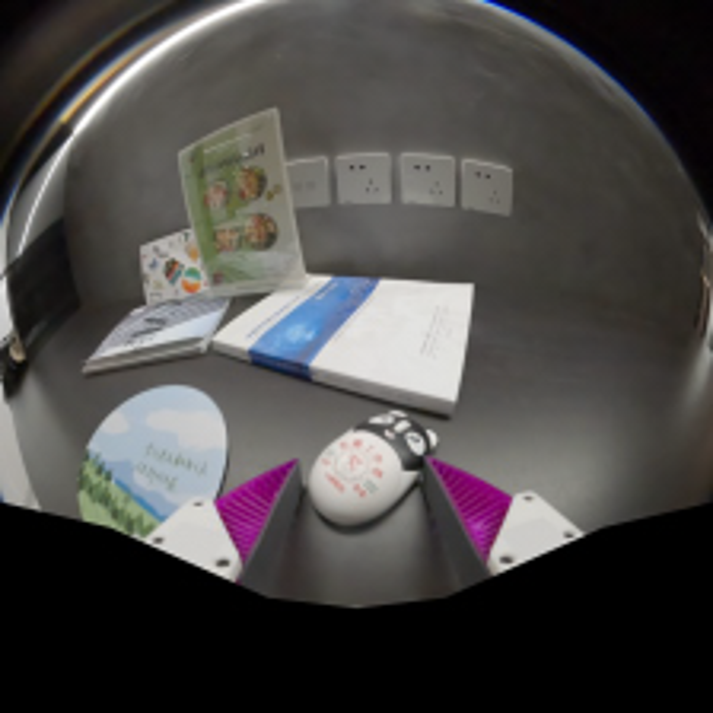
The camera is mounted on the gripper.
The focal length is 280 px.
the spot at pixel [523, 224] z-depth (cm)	37.6
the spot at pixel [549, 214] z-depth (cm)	35.1
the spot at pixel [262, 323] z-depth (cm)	34.8
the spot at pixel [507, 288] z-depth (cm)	45.1
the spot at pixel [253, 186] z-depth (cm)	35.0
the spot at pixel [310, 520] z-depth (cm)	17.0
